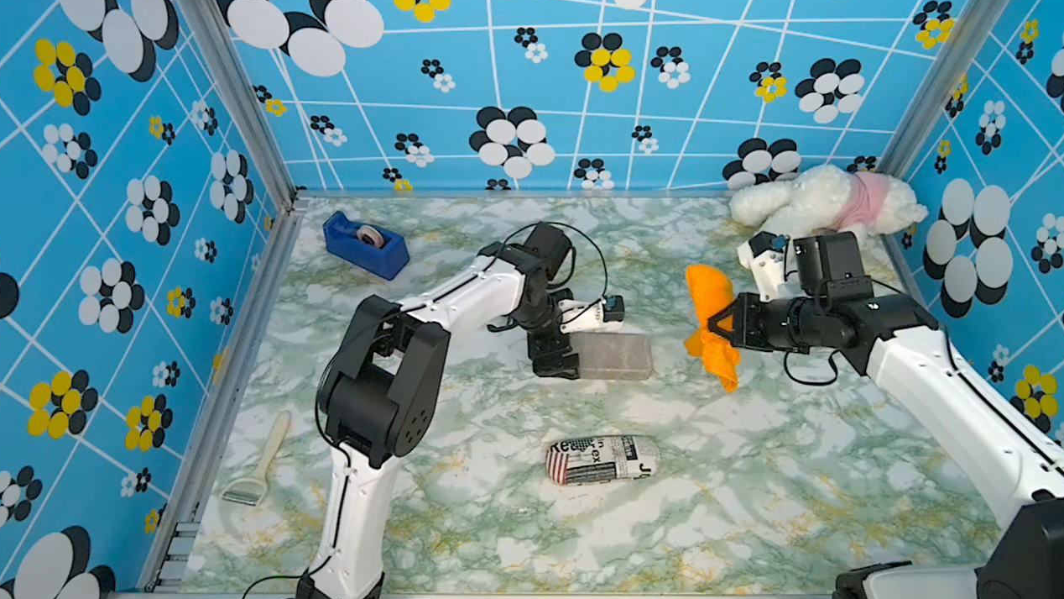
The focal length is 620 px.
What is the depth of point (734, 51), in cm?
103.0
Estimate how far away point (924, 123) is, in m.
1.090
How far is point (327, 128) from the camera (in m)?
1.154
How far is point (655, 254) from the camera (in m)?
1.140
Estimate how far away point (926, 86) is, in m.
1.060
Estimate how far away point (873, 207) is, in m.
1.085
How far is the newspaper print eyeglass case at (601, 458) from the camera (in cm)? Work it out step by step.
Real size: about 15.5 cm
Edges: (546, 463), (656, 452)
Apparent size = sqrt((656 - 546)^2 + (463 - 452)^2) = 111 px
Depth = focal length * real size / apparent size = 620 * 15.5 / 111 = 86.6 cm
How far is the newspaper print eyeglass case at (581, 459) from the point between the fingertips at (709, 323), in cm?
25.8
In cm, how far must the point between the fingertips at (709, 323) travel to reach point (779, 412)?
22.5
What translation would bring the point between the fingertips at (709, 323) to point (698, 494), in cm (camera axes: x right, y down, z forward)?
-0.9, 24.1, 2.4
